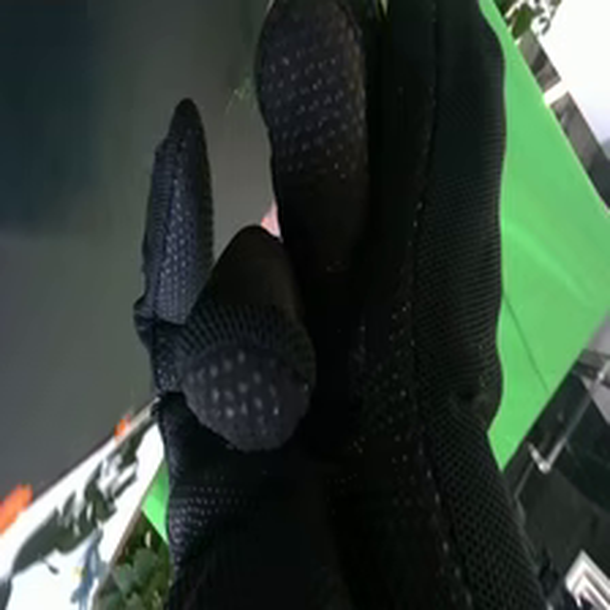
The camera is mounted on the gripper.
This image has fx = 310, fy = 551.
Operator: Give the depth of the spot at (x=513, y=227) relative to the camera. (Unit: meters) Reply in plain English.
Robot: I'd say 1.27 meters.
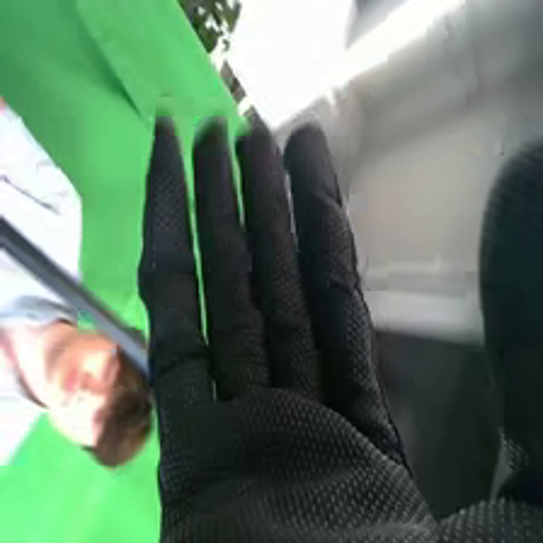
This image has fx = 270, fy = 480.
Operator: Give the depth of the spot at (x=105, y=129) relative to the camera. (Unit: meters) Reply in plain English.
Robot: I'd say 0.98 meters.
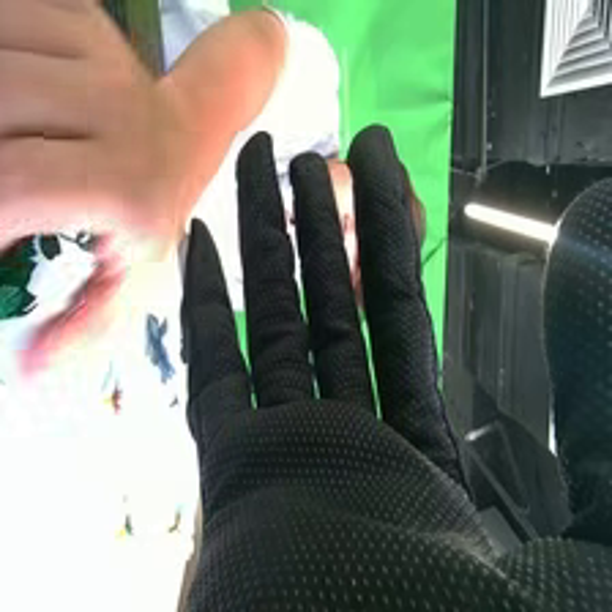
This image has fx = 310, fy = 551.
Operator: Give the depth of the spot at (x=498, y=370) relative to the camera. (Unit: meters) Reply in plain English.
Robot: I'd say 2.76 meters.
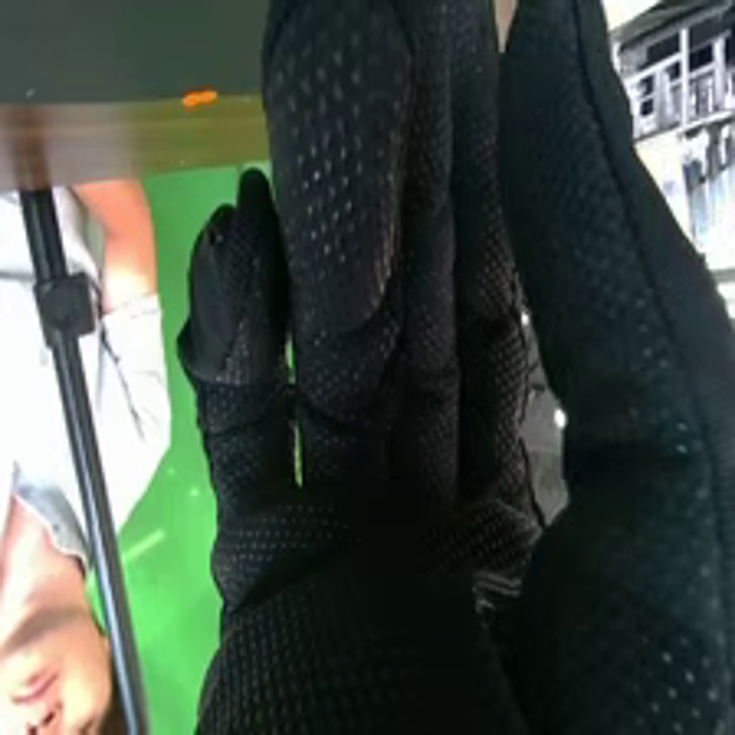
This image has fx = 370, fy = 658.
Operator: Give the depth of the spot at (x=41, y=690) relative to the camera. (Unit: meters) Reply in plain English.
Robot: I'd say 0.59 meters.
